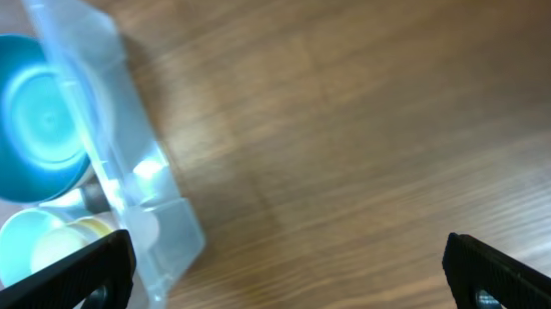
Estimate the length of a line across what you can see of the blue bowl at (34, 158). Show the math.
Real size: about 19.6 cm
Edges: (35, 40), (35, 202)
Apparent size = 202 - 40 = 162 px
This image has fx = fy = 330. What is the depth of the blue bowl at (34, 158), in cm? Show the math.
Distance from the camera = focal length * real size / apparent size = 330 * 19.6 / 162 = 39.9 cm
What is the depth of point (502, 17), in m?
0.35
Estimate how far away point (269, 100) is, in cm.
40.0
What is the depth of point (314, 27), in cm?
38.9
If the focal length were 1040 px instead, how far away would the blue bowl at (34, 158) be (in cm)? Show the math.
Distance from the camera = focal length * real size / apparent size = 1040 * 19.6 / 162 = 125.8 cm
